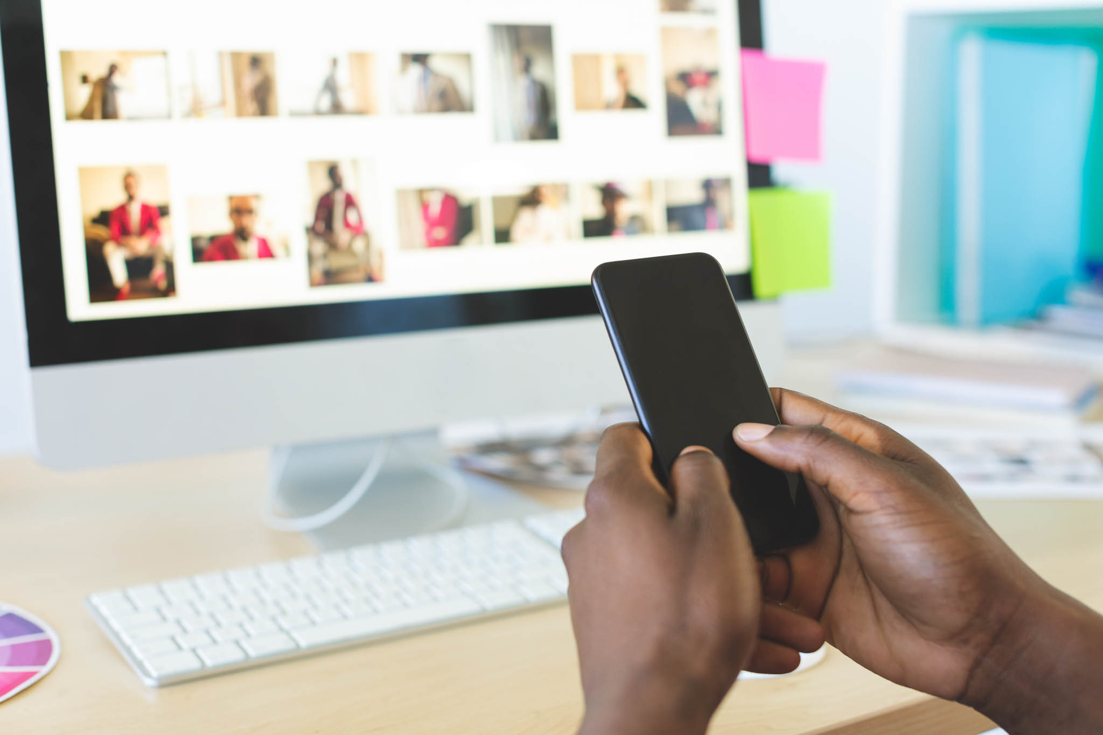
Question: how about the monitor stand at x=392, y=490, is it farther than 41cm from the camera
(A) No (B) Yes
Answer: (B) Yes

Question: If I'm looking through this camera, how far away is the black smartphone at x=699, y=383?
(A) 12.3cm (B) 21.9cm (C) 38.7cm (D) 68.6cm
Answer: (D) 68.6cm

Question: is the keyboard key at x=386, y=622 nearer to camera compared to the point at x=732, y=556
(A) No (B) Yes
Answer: (A) No

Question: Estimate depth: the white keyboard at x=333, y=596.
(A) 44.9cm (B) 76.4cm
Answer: (B) 76.4cm

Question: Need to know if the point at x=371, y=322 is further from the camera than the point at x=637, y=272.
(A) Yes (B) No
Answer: (A) Yes

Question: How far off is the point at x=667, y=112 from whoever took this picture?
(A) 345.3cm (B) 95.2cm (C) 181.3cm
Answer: (B) 95.2cm

